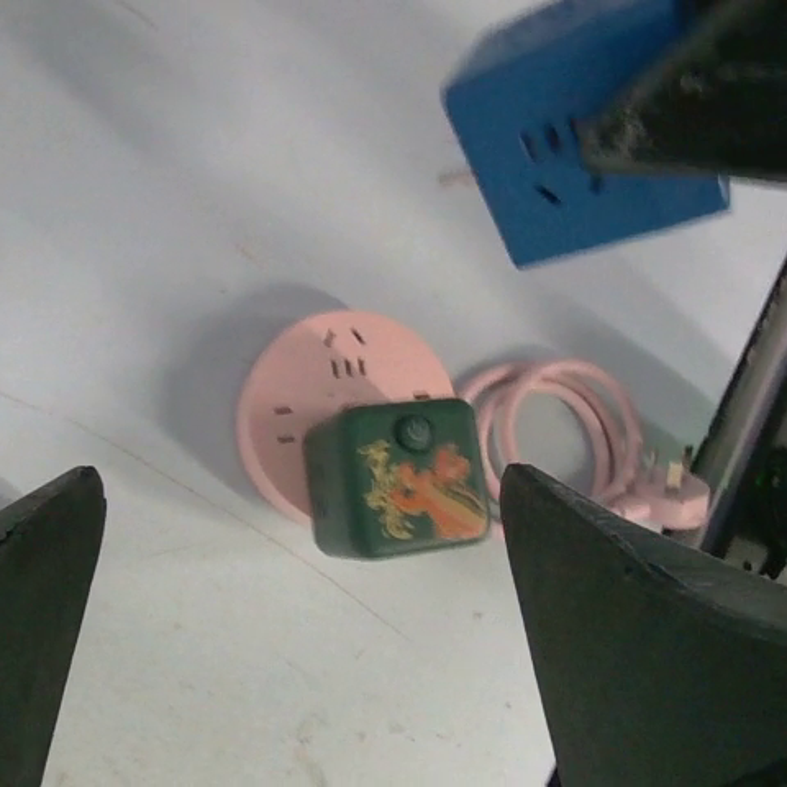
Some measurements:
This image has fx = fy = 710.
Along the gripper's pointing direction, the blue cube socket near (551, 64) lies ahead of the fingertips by 9.0 centimetres.
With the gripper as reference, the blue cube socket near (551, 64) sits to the right.
